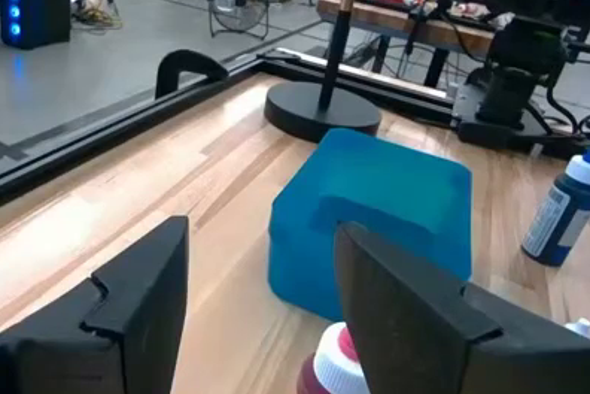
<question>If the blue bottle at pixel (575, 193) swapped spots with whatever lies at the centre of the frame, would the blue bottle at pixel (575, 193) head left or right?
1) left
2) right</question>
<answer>1) left</answer>
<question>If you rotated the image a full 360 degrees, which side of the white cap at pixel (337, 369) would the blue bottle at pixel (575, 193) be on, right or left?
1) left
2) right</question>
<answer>2) right</answer>
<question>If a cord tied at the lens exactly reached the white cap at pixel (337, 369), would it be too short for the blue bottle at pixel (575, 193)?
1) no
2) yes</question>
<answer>2) yes</answer>
